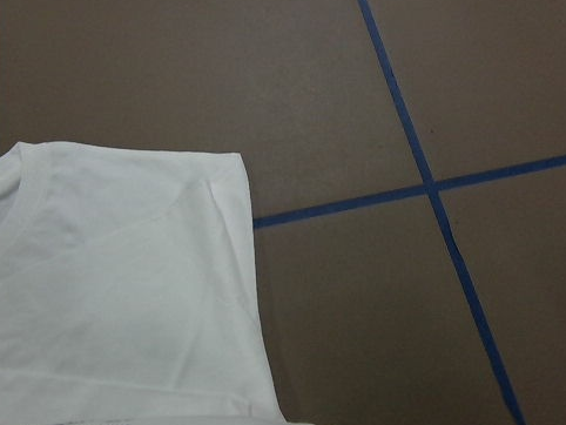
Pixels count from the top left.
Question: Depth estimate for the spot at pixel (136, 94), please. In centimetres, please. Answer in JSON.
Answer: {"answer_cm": 53.8}

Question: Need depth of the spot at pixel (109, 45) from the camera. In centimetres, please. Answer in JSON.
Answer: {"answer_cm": 56.2}

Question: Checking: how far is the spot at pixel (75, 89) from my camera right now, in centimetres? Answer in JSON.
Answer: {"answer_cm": 53.9}

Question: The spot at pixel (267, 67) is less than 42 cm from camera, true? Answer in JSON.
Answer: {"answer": false}

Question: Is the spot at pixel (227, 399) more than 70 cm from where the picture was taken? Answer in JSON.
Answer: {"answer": false}

